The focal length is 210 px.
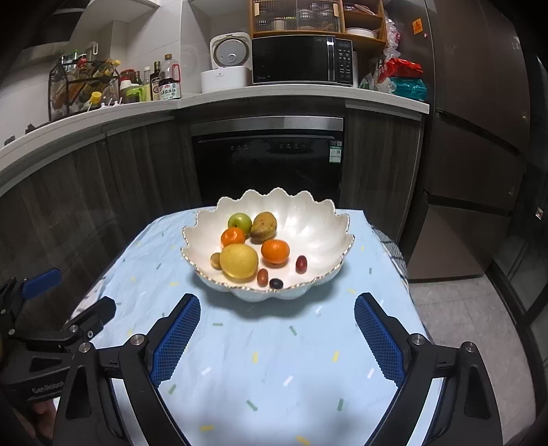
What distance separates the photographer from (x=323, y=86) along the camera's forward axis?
56.8 cm

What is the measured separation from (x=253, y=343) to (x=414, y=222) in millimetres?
848

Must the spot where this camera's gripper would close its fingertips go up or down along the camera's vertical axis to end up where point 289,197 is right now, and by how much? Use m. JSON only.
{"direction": "up", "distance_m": 0.121}

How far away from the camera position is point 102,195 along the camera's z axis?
1.292 feet

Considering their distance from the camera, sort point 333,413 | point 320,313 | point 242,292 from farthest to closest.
point 320,313, point 242,292, point 333,413

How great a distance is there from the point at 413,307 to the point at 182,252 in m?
0.356

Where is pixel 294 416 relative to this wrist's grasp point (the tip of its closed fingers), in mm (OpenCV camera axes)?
(17, 152, 31)

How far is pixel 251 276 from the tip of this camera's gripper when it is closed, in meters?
0.197

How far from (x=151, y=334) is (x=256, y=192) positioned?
16.29 inches

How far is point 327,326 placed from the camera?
0.845ft

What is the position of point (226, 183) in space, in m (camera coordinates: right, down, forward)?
(-0.210, -0.220, 0.844)

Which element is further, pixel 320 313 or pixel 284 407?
pixel 320 313

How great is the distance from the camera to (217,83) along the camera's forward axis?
79.6 cm

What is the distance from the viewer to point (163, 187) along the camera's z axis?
67.1cm

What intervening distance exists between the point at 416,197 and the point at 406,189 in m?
0.055

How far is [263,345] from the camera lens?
0.240 m

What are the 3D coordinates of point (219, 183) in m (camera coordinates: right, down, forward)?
(-0.242, -0.222, 0.848)

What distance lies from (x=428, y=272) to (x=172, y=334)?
3.696ft

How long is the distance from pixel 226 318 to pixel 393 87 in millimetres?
908

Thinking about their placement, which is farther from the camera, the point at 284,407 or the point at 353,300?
the point at 353,300

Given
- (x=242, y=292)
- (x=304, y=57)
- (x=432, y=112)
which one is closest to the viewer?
(x=242, y=292)

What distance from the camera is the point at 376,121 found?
2.077 ft

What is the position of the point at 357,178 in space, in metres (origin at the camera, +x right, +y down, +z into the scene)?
(0.320, -0.227, 0.771)

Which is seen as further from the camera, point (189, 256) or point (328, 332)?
point (189, 256)

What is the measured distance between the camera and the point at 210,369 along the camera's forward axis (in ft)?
0.682

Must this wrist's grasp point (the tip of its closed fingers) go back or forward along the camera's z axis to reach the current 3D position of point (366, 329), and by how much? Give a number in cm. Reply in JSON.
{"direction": "back", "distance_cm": 3.9}

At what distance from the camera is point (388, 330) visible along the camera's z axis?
0.237ft
